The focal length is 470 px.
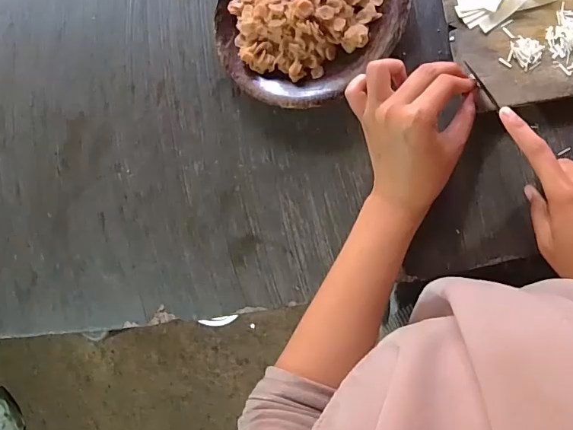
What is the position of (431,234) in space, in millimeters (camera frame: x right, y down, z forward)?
(130, 18, 405)

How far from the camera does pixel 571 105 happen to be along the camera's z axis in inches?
13.67

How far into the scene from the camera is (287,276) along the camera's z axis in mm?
453

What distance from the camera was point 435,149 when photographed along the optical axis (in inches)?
13.12

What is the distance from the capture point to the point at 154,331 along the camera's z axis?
168.8cm

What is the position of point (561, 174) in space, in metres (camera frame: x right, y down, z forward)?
(0.194, -0.028, 0.290)

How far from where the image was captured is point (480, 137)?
376 millimetres

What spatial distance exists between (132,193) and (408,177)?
12.40 inches

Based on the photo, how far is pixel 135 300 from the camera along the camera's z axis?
52.3 centimetres

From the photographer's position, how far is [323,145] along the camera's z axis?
0.427m

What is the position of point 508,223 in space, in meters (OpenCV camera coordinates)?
(0.194, 0.009, 0.379)

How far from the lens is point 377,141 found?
359mm

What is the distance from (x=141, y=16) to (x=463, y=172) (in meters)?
0.398

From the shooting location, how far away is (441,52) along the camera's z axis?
38.2 centimetres
